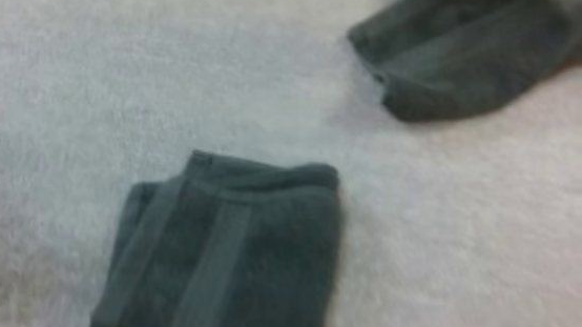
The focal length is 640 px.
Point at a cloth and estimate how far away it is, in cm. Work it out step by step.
Location: (219, 287)
Edge pixels: (113, 249), (332, 282)
Span in pixels = sqrt((332 - 113)^2 + (282 - 249)^2) = 221 px
Physical span ≈ 15.4 cm
Depth = focal length * physical span / span in pixels = 640 * 15.4 / 221 = 44.6 cm
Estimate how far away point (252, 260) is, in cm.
43.4
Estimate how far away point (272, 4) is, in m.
0.512
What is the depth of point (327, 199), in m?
0.445
